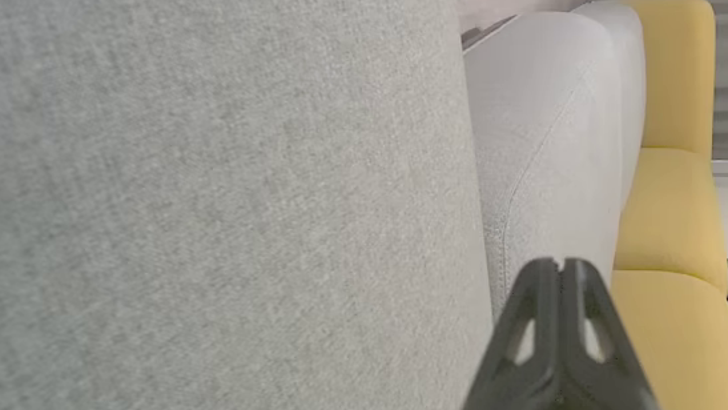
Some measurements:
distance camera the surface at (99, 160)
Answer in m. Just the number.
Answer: 0.146
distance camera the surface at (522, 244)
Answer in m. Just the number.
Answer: 0.628
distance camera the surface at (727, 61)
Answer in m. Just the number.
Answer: 3.141
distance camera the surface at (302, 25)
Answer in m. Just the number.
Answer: 0.209
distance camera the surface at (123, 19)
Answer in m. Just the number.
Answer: 0.151
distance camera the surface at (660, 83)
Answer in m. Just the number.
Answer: 2.561
